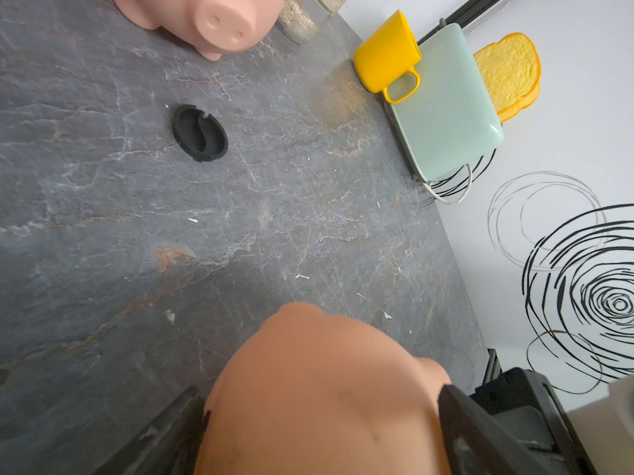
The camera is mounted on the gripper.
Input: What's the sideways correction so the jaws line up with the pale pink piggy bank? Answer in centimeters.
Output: 5.6 to the left
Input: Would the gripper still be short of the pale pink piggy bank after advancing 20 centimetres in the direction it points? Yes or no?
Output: No
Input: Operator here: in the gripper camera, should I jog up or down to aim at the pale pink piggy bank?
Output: up
